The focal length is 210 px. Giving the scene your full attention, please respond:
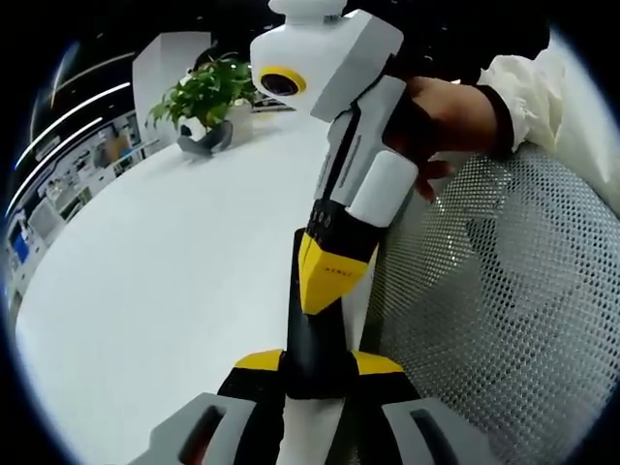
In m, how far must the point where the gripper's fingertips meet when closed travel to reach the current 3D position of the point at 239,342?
0.06

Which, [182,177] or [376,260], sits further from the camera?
[182,177]

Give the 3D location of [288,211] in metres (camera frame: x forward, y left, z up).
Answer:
(0.248, 0.040, 0.045)

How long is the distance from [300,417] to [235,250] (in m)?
0.16

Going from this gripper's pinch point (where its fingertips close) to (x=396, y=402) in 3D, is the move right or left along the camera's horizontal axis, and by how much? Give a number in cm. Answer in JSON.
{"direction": "right", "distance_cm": 3.0}

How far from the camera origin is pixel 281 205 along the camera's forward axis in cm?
25.8

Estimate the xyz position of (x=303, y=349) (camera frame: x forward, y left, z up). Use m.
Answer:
(0.103, 0.009, -0.056)

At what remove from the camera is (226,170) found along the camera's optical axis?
1.197 ft

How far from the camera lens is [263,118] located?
0.62m

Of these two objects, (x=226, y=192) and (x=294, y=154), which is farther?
(x=294, y=154)

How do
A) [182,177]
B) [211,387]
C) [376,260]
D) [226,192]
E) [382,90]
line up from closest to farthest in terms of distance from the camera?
[382,90] → [211,387] → [376,260] → [226,192] → [182,177]

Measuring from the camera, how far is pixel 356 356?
0.10 m

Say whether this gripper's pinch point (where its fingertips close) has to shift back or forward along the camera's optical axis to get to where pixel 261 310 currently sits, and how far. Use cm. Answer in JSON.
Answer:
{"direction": "forward", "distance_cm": 2.6}

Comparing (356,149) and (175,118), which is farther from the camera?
(175,118)

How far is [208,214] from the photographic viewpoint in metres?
0.25

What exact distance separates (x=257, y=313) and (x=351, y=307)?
7.3 centimetres

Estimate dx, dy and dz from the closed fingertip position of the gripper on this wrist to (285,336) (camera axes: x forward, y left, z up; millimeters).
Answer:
(11, 23, -13)

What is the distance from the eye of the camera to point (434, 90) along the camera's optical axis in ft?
0.21

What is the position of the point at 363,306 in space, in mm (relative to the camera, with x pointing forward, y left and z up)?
(153, -34, -46)

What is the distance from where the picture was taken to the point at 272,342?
0.13m

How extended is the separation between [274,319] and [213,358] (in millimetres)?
57

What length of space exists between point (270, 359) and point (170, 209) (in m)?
0.31

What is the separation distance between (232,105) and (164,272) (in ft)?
1.75

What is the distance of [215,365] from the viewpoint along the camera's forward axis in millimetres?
114

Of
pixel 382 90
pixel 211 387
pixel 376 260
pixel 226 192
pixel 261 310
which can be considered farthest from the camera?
pixel 226 192

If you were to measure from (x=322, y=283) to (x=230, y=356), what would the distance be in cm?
9.1

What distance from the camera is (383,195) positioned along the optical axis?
0.240 ft
